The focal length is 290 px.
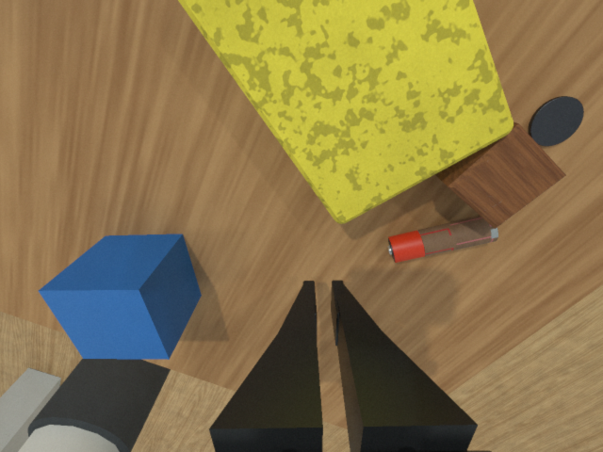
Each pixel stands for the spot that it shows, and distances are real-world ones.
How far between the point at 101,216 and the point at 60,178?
0.086ft

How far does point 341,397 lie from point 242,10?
26.0 cm

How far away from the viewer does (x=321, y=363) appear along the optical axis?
0.218 metres

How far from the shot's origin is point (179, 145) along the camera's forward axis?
0.463 ft

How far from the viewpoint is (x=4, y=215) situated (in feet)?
0.547

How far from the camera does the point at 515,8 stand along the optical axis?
10.9 centimetres

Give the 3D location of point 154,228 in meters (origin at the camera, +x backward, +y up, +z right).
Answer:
(-0.166, -0.001, -0.084)

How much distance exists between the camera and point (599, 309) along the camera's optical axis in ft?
3.674

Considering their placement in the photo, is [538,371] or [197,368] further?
[538,371]

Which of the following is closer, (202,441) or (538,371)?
(538,371)

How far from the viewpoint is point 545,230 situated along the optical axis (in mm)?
153

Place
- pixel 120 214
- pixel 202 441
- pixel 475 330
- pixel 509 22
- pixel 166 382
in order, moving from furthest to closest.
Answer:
pixel 202 441 → pixel 166 382 → pixel 475 330 → pixel 120 214 → pixel 509 22

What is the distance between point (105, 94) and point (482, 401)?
74.85 inches

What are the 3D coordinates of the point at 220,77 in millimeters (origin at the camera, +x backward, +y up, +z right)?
(-125, 64, -35)

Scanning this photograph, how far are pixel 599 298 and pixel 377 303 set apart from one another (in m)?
1.424

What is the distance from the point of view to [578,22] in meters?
0.110

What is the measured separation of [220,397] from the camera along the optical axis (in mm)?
1559
